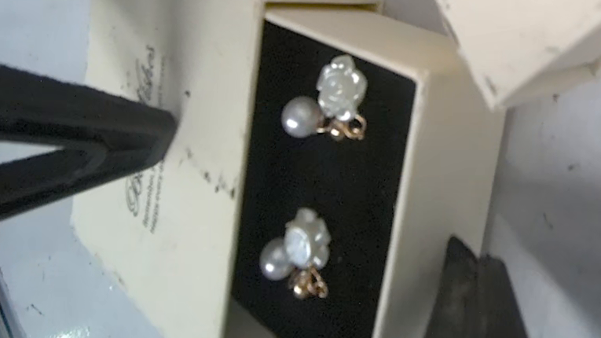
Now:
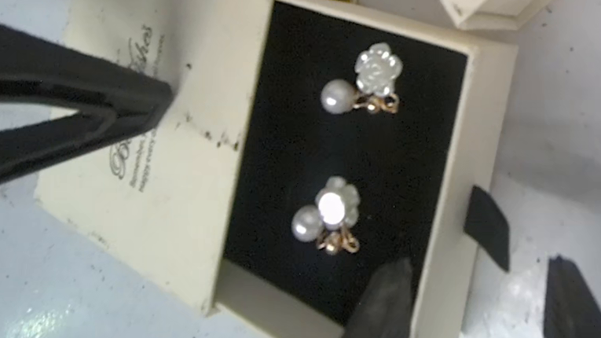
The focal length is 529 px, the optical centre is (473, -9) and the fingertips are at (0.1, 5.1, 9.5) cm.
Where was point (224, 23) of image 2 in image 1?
[216, 43]
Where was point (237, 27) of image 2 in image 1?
[229, 47]
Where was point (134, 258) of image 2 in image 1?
[148, 307]
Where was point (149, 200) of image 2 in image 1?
[159, 244]
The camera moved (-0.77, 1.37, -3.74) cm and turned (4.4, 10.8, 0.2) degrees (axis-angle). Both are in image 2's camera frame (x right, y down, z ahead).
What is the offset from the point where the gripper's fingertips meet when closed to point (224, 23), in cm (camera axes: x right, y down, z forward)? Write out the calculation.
Match in image 1: (216, 43)
Lens distortion: small
Without the rotation = (216, 43) rotated by (-4.4, -10.8, -0.2) degrees = (75, 95)
Shift in x = 75 - 224 = -149 px
Pixels from centre = 75 - 473 = -398 px
Depth = (focal length * move right - pixels from centre * move ahead) / shift = (529 * (-0.77) - (-398) * (-3.74)) / (-149) = (-407.33 - 1488.52) / (-149) = -1895.85 / (-149) = 12.7 cm
Right of the camera = (x - centre x) * depth / focal length = (224 - 473) * 12.7 / 529 = -6.0 cm
Down from the camera = (y - centre y) * depth / focal length = (23 - (-9)) * 12.7 / 529 = 0.8 cm
From the fingertips = (right, down, depth) - fingertips = (-6.0, 0.8, 12.7) - (0.1, 5.1, 9.5) = (-6.1, -4.3, 3.2) cm
Is that point where the fingertips would close? no
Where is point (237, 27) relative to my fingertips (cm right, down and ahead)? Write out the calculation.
Match in image 1: (229, 47)
Lens distortion: small
Without the rotation = (229, 47) rotated by (-4.4, -10.8, -0.2) degrees = (91, 99)
Shift in x = 91 - 237 = -146 px
Pixels from centre = 91 - 473 = -382 px
Depth = (focal length * move right - pixels from centre * move ahead) / shift = (529 * (-0.77) - (-382) * (-3.74)) / (-146) = (-407.33 - 1428.68) / (-146) = -1836.01 / (-146) = 12.6 cm
Right of the camera = (x - centre x) * depth / focal length = (237 - 473) * 12.6 / 529 = -5.6 cm
Down from the camera = (y - centre y) * depth / focal length = (27 - (-9)) * 12.6 / 529 = 0.9 cm
From the fingertips = (right, down, depth) - fingertips = (-5.6, 0.9, 12.6) - (0.1, 5.1, 9.5) = (-5.7, -4.2, 3.1) cm
Is that point where the fingertips would close? no
